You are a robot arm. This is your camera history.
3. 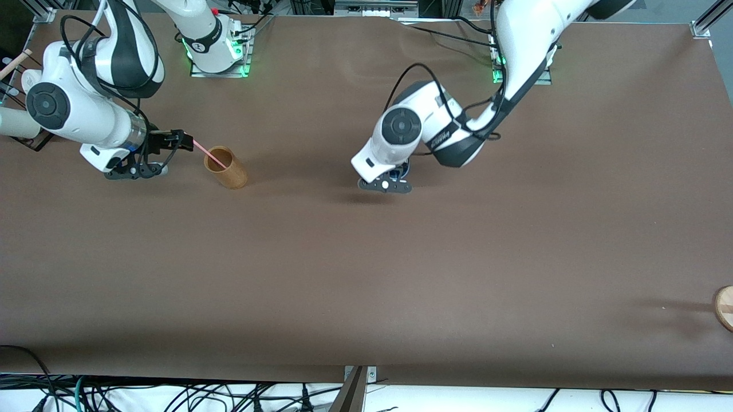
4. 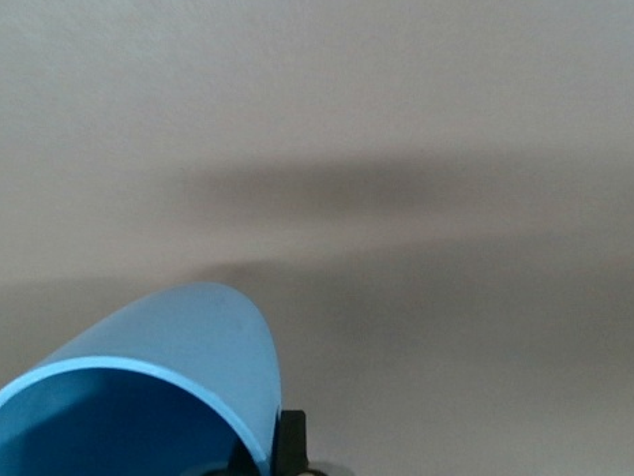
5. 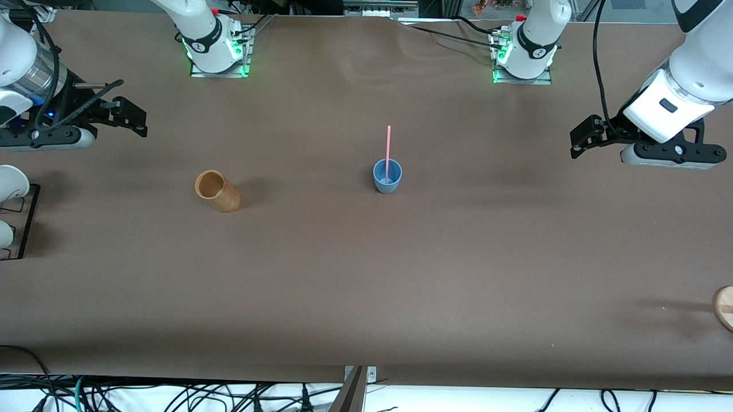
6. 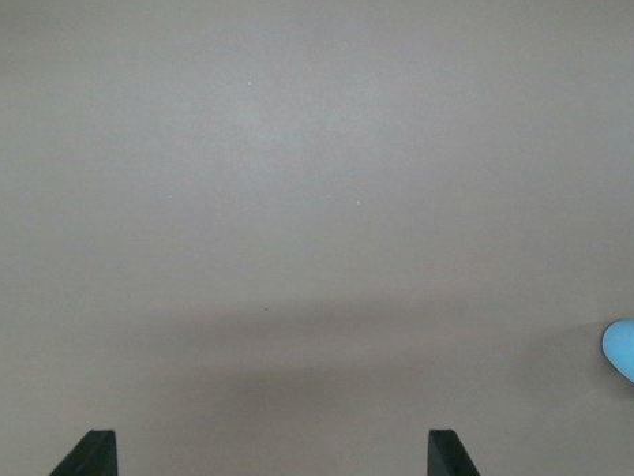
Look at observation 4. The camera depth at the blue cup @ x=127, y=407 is 20.5 cm.
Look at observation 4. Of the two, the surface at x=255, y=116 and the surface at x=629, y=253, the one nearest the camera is the surface at x=255, y=116.
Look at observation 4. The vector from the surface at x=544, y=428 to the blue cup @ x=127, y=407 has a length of 26.6 cm.
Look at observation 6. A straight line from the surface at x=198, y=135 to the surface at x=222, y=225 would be 9.9 cm long.
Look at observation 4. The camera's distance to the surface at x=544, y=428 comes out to 34.0 cm.
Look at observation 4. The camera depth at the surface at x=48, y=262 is 26.6 cm.
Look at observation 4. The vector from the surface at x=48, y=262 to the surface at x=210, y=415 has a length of 11.8 cm.
